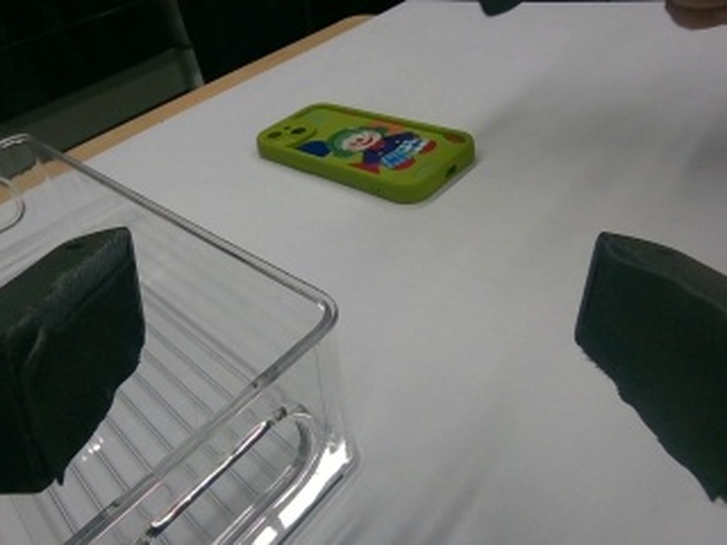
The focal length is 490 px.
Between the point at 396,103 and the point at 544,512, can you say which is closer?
the point at 544,512

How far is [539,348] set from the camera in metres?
0.21

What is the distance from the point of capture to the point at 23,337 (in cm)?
6.1

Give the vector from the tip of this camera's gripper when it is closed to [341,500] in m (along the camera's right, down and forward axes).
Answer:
(-0.009, 0.070, 0.052)

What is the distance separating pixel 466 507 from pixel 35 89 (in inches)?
71.59

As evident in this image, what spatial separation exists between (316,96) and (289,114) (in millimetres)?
42

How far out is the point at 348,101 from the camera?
0.43 m

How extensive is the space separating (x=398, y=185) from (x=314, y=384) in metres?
0.18

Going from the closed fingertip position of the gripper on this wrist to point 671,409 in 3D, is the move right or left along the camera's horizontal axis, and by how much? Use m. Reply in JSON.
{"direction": "right", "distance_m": 0.045}

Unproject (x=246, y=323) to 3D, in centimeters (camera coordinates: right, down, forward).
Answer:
(-5.7, 2.5, 23.5)

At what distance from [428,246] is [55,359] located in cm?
21.3

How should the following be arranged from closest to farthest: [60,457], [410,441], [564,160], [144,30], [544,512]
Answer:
[60,457] → [544,512] → [410,441] → [564,160] → [144,30]

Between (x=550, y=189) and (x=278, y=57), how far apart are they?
1.481ft

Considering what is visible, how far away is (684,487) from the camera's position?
0.16m

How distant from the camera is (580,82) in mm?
398

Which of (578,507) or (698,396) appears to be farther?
(578,507)

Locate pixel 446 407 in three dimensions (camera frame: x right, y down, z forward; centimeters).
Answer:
(3.1, 5.1, 18.9)

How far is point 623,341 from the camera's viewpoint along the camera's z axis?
8.5 centimetres

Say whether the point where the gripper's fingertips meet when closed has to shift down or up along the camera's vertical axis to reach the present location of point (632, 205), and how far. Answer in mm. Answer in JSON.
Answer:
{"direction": "up", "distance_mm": 42}

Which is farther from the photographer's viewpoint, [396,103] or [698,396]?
[396,103]

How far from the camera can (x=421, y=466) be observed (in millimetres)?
172

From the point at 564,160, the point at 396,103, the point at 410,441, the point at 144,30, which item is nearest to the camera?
the point at 410,441

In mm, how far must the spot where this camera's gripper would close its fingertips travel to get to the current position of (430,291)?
128

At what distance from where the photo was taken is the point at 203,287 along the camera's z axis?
0.26 meters

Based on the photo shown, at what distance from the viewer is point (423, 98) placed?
0.41 meters

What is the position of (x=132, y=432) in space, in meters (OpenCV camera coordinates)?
(-0.093, 0.065, 0.191)

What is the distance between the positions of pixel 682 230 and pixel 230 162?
289mm
